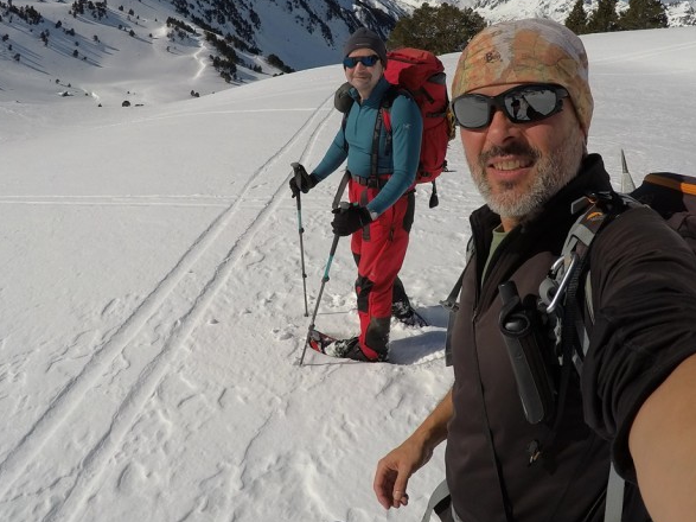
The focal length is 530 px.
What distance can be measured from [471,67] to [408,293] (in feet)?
11.0

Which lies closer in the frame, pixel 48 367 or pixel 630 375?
pixel 630 375

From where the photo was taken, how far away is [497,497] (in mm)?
1679

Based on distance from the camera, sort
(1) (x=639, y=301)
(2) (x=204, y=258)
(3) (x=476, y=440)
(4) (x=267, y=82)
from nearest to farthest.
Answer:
(1) (x=639, y=301), (3) (x=476, y=440), (2) (x=204, y=258), (4) (x=267, y=82)

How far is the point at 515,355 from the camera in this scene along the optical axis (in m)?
1.34

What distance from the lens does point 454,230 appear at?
624 centimetres

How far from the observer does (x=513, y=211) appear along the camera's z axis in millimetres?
1621

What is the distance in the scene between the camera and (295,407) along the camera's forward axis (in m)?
3.68

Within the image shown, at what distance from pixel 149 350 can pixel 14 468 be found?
116 cm

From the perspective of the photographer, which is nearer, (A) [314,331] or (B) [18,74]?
(A) [314,331]

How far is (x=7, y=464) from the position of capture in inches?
133

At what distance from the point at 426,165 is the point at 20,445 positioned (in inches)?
130

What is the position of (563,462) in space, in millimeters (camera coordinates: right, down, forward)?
(594, 539, 1503)

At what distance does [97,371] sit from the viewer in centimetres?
410

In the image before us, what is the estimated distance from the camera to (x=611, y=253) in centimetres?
131

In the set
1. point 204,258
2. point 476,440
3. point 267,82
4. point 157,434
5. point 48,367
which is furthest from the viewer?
point 267,82

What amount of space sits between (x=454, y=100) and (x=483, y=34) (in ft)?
1.16

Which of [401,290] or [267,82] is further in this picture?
[267,82]

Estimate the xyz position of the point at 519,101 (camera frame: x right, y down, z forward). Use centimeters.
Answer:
(59, -55, 171)

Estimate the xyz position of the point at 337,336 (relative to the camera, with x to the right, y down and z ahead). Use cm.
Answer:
(-8, 60, 452)

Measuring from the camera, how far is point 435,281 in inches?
205

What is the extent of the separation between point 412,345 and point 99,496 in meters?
2.31

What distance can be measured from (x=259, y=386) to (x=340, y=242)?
2.41 m
